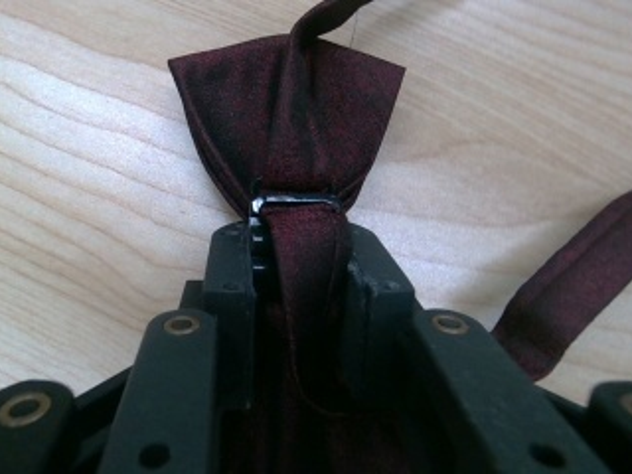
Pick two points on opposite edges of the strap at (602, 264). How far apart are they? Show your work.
Real span ≈ 1.6 cm
Edges: (573, 239), (625, 285)
Apparent span = √((625 − 573)² + (285 − 239)²) = 69 px
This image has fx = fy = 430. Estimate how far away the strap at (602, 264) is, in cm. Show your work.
Depth = focal length × real span / apparent span = 430 × 1.6 / 69 = 10.0 cm
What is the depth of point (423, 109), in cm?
12.0
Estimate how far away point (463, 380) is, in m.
0.06
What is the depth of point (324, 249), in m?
0.08
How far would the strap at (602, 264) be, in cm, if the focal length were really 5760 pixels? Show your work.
Depth = focal length × real span / apparent span = 5760 × 1.6 / 69 = 133.6 cm
